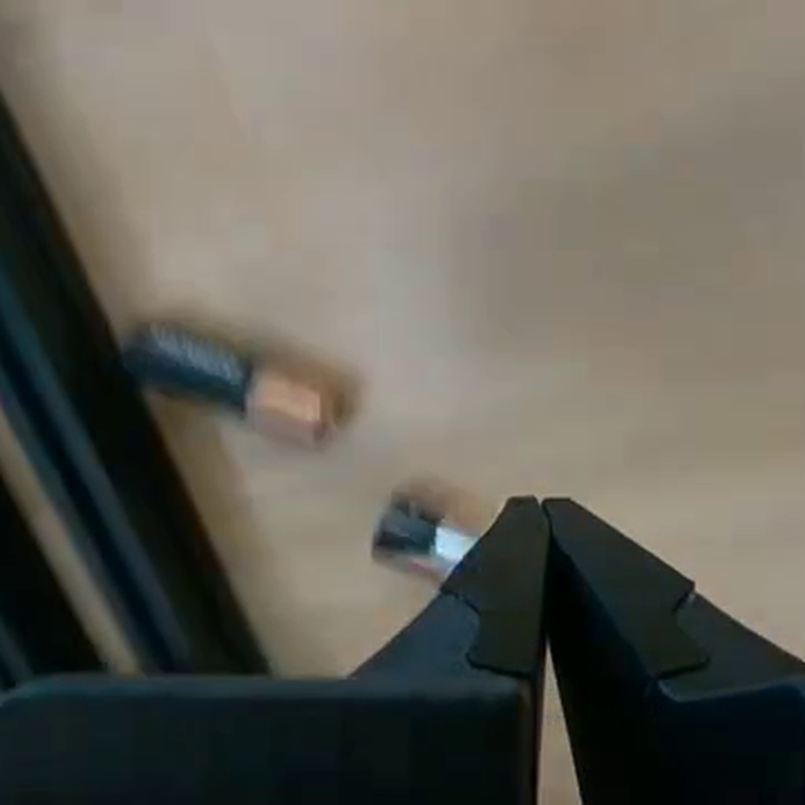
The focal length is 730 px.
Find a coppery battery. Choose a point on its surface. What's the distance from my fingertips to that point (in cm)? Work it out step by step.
Where the fingertips would meet: at (553, 535), depth ≈ 11.0 cm
Coppery battery: at (180, 361), depth ≈ 16.6 cm
Ahead = object depth - fingertip depth = 16.6 - 11.0 = 5.6 cm
Right of the fingertips ≈ -8.1 cm
Down from the fingertips ≈ -3.0 cm
Straight-line distance = √(ahead² + right² + down²) = √(5.6² + (-8.1)² + (-3.0)²) = 10.3 cm
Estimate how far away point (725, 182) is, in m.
0.132
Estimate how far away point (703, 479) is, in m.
0.152
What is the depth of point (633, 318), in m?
0.144
